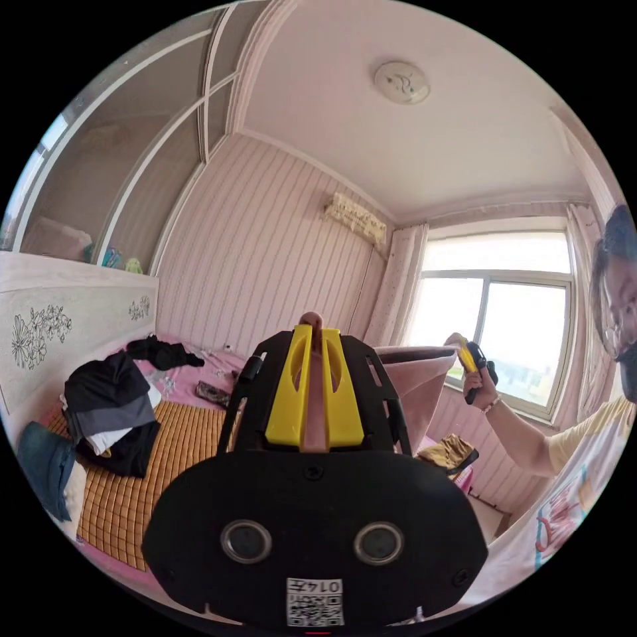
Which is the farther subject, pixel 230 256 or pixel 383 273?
pixel 383 273

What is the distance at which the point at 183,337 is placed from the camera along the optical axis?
1.68 metres

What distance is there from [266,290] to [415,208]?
7.846 feet

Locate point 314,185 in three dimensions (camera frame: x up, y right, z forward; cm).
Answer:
(178.4, -8.8, 201.1)

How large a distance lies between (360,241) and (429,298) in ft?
4.10

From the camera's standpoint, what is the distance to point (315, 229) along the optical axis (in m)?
2.13

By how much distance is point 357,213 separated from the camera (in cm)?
216.1

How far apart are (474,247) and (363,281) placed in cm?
168.0

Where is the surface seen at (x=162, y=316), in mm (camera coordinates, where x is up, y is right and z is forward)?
(83, -1689, 1540)

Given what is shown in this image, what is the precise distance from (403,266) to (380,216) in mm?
877

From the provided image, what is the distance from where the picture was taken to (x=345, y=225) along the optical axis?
7.321 feet

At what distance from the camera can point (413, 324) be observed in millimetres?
2413

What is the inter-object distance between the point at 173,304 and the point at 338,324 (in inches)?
79.22

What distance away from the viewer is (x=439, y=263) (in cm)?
230.7

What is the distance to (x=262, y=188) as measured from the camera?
1.77m

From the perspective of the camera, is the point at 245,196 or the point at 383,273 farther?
the point at 383,273

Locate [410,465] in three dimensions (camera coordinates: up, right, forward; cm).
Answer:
(-4.5, 2.9, 4.5)

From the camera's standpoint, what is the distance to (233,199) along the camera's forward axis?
5.456ft

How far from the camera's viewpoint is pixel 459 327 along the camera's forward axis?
1.89 meters

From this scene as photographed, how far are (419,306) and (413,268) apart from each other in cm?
54.9
